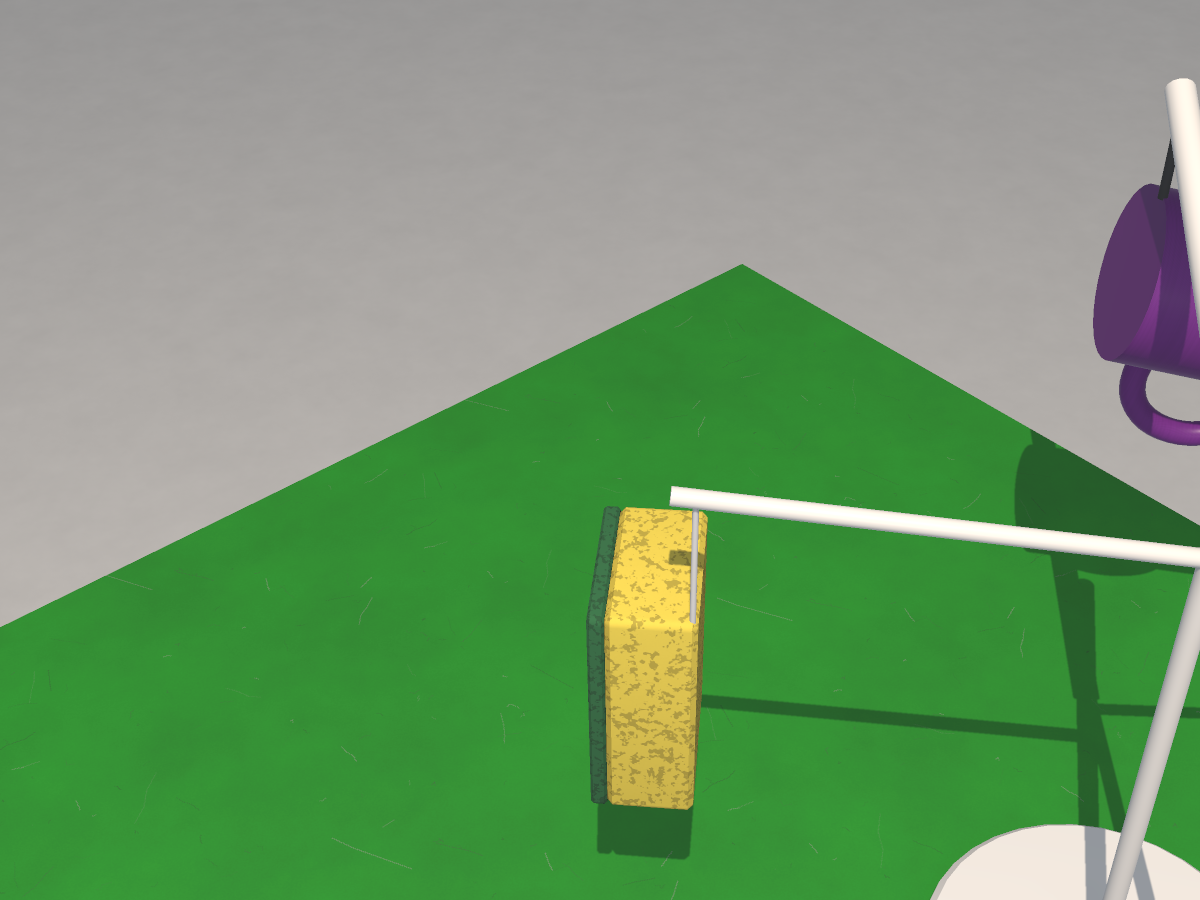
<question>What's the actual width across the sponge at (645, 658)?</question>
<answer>Approx. 3.9 centimetres</answer>
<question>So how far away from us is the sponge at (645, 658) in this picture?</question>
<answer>Approx. 56.1 centimetres</answer>
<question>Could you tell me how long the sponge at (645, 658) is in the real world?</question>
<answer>Approx. 10.9 centimetres</answer>
